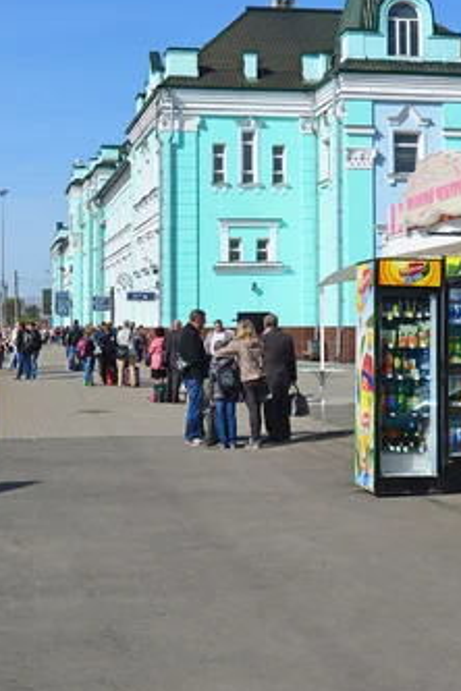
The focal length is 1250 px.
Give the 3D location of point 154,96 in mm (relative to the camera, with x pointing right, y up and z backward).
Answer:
(-2880, 9482, -47124)

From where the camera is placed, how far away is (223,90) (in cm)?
4665

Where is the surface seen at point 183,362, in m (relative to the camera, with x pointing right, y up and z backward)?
(-0.62, -0.22, -16.53)

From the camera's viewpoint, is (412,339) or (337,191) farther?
(337,191)

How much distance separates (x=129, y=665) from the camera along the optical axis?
6165 mm

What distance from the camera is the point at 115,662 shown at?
620 centimetres

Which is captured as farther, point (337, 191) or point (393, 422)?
point (337, 191)

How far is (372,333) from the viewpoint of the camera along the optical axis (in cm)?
1208

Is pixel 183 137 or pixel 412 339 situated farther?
pixel 183 137

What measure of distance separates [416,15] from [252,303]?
12222 mm

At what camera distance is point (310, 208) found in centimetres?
4753

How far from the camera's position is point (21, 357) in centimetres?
3628

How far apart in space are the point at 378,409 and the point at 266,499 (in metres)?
1.38

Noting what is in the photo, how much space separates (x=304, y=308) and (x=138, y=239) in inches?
456

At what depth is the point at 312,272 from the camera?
47356mm

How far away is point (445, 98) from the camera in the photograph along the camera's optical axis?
148 feet

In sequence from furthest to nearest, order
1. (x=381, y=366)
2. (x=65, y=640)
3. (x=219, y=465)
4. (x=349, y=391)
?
(x=349, y=391)
(x=219, y=465)
(x=381, y=366)
(x=65, y=640)

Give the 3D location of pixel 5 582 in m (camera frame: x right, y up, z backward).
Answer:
(-1.45, -1.52, -8.09)

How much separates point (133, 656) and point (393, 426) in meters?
6.30

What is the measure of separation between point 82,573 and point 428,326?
202 inches

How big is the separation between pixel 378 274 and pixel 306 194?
36.0 meters

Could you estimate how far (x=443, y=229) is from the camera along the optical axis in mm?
12817

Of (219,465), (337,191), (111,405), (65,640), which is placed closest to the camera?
(65,640)
